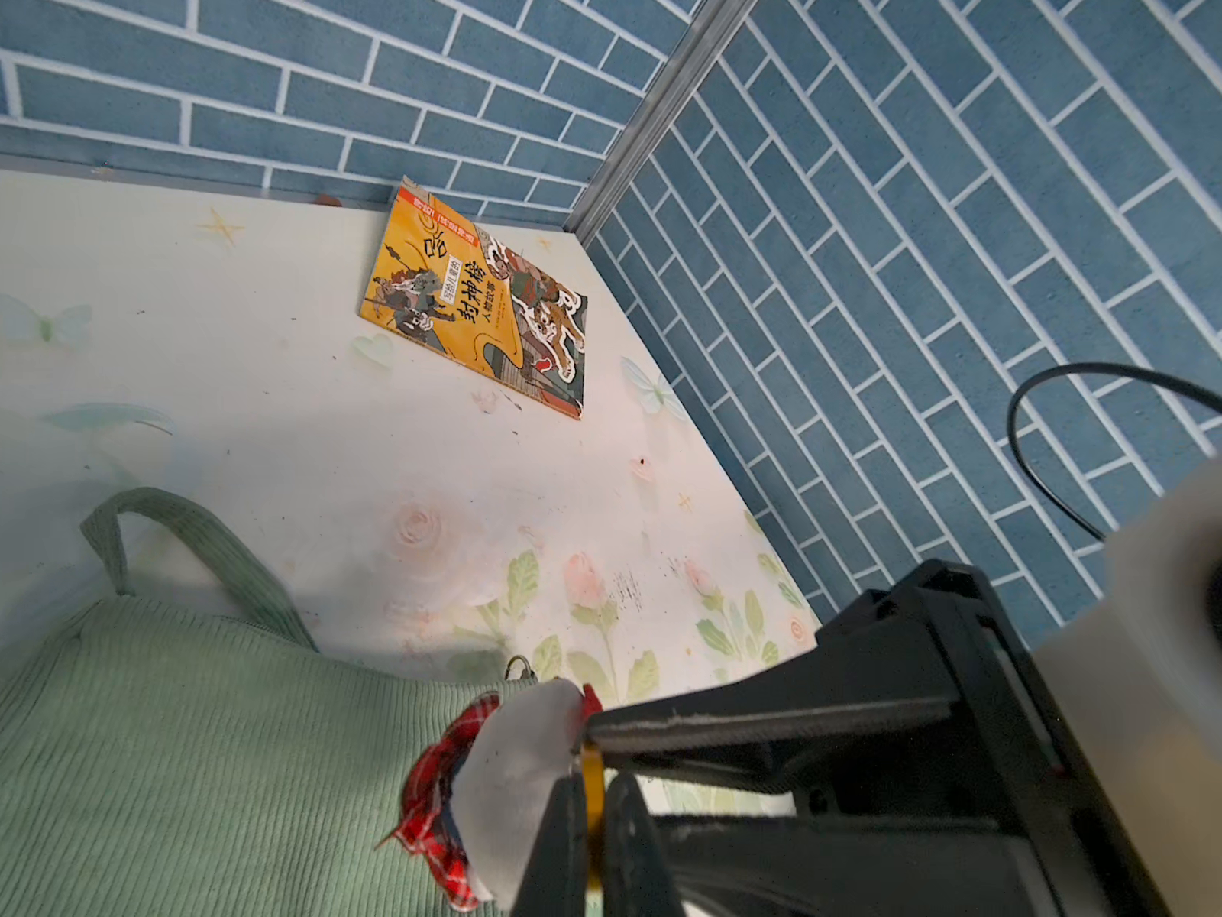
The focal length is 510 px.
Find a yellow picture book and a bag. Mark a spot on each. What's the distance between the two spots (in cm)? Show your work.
Yellow picture book: pixel (457, 291), depth ≈ 50.1 cm
Bag: pixel (192, 766), depth ≈ 25.2 cm
Offset across the image ≈ 31.4 cm
Depth offset = 50.1 - 25.2 = 24.9 cm
Straight-line distance = √(offset across the image² + depth offset²) = √(31.4² + 24.9²) = 40.1 cm
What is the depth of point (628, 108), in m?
0.63
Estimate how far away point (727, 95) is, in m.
0.59
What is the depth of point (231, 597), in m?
0.29
